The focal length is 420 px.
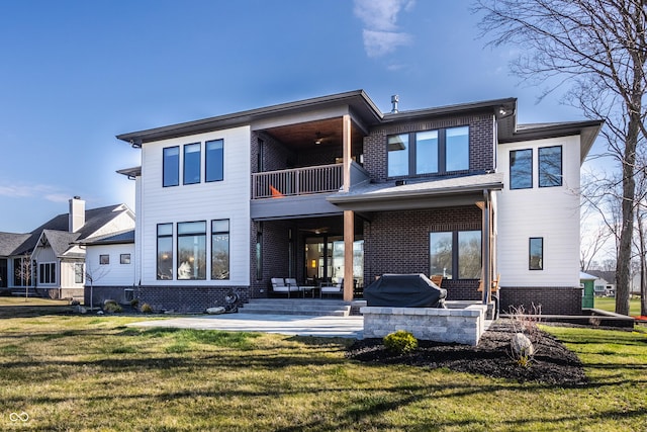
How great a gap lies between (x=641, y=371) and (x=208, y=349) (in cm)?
668

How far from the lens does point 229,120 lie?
14602mm

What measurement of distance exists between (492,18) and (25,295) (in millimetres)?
32041

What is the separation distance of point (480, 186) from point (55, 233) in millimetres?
28266

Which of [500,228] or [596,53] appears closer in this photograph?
[596,53]

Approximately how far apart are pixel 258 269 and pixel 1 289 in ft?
86.6

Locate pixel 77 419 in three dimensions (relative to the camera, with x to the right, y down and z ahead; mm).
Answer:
(-2445, 2018, 4160)

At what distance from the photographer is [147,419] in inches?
163

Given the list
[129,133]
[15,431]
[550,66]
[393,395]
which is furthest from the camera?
[129,133]

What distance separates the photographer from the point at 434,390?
4984 millimetres

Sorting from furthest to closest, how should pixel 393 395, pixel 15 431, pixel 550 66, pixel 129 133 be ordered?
pixel 129 133, pixel 550 66, pixel 393 395, pixel 15 431

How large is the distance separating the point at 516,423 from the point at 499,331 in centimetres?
502

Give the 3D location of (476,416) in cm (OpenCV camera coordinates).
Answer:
(152, 199, 417)

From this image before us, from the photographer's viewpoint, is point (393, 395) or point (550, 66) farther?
point (550, 66)

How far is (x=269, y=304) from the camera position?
13.5 meters

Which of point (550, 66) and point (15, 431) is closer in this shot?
point (15, 431)

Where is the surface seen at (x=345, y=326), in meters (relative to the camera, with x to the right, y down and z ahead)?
(0.51, 2.60, 9.88)

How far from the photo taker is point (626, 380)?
5453 mm

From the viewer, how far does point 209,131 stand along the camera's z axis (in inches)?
605

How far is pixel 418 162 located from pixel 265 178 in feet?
17.3

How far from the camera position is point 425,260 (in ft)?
44.3

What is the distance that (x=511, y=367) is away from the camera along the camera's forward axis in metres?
5.79

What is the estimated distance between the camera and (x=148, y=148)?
54.3 ft
